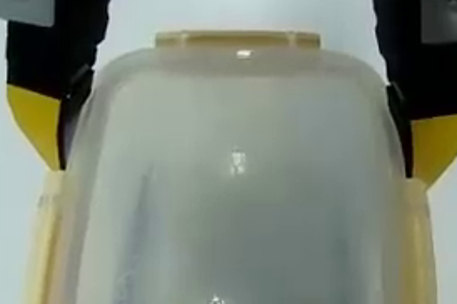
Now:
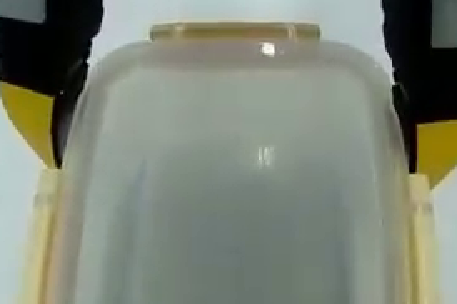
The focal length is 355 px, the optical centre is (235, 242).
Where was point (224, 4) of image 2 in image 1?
hidden
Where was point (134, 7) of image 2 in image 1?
out of view
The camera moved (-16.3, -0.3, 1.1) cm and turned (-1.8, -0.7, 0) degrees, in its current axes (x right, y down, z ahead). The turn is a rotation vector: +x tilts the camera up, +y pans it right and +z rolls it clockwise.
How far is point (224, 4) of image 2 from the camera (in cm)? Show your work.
Same point in image 1: hidden, so can't triangulate
Depth ≈ 20.6 cm
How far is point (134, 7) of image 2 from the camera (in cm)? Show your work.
Same point in image 1: out of view, so can't triangulate
Depth ≈ 21.1 cm
